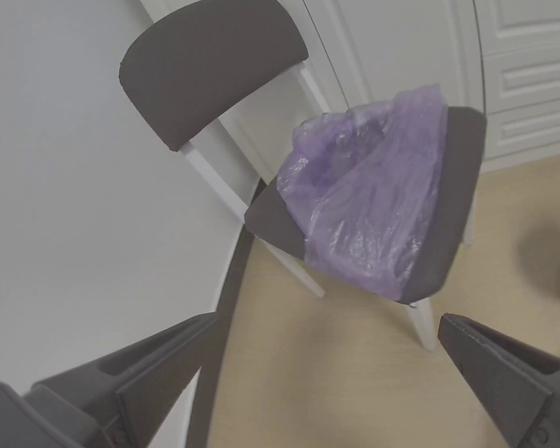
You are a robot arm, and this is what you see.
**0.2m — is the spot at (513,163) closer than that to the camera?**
No.

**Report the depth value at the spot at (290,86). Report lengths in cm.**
~60.8cm.

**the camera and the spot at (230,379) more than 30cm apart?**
Yes.

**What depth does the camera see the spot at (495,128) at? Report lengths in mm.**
~524mm.

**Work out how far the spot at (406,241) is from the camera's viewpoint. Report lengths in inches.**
~7.7in.

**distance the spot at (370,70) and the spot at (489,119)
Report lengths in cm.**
~41.1cm.

